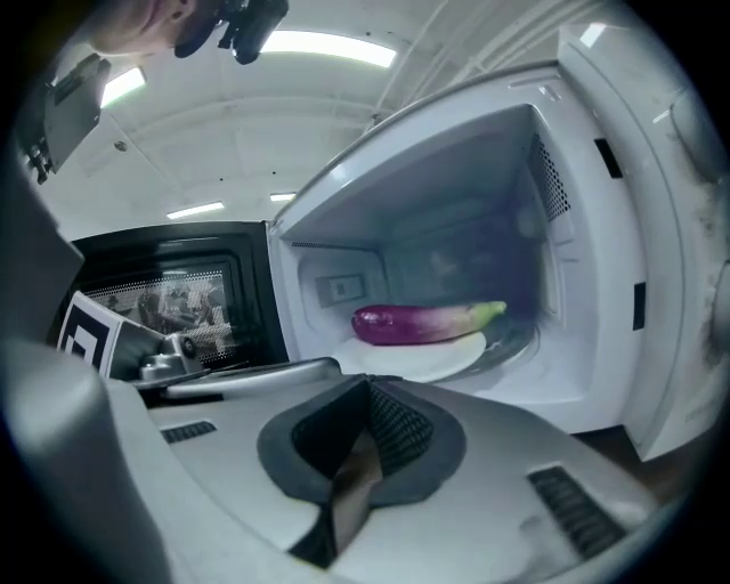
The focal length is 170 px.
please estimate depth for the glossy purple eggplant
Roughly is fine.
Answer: 16 cm
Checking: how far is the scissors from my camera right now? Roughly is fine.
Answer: I don't see the scissors anywhere in the frame.
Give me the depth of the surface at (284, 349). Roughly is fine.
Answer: 21 cm
